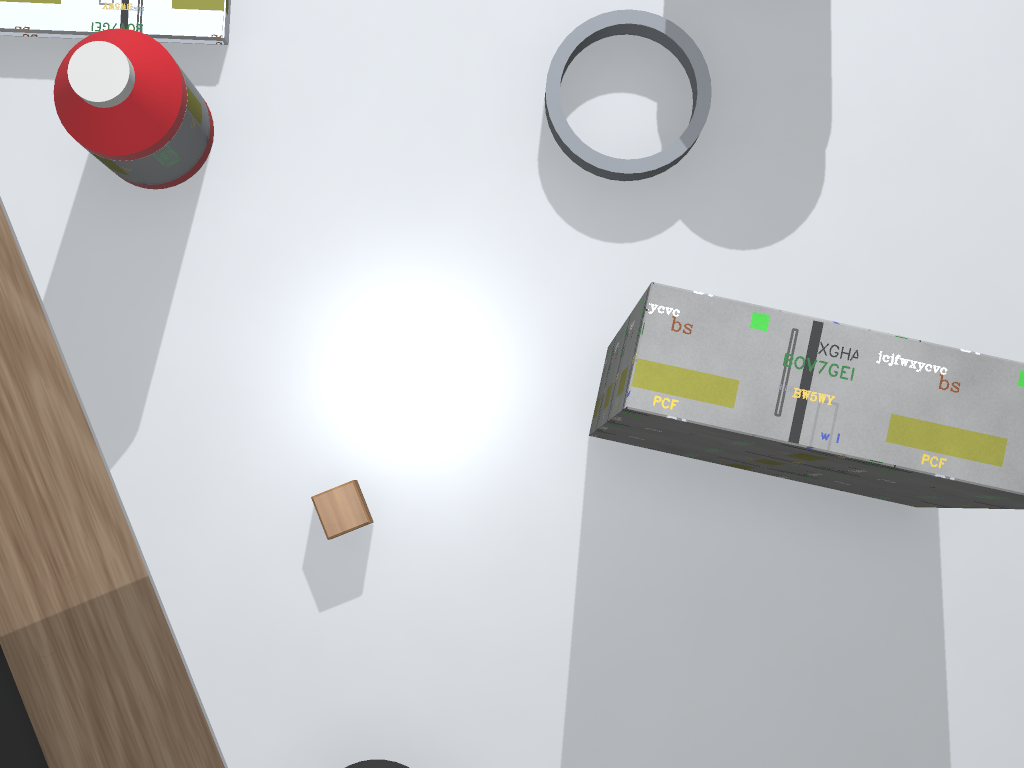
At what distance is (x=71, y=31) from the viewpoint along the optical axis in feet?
3.292

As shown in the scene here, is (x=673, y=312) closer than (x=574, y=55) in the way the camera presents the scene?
Yes

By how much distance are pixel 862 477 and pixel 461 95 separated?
1.119 feet

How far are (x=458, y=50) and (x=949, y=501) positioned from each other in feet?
1.236

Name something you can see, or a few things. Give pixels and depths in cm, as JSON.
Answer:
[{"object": "box", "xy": [814, 402], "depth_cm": 70.1}, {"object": "bottle", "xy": [134, 108], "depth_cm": 89.5}]

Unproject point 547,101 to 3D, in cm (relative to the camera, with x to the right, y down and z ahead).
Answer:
(2.0, -15.6, 99.4)

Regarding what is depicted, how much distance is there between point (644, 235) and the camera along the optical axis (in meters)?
1.013

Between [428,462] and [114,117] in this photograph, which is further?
[428,462]

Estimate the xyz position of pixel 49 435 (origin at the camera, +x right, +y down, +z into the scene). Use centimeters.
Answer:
(-49.3, 5.5, 192.1)

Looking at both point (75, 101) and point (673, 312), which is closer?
point (673, 312)

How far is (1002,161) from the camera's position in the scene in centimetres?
101.7

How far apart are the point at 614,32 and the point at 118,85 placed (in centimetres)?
29.0

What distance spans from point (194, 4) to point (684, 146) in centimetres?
28.4

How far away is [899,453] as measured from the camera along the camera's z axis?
0.700 m

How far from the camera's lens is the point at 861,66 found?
3.347 ft

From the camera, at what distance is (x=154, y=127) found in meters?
0.909

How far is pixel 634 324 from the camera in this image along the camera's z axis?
2.513 feet

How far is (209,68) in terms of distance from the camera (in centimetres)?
101.9
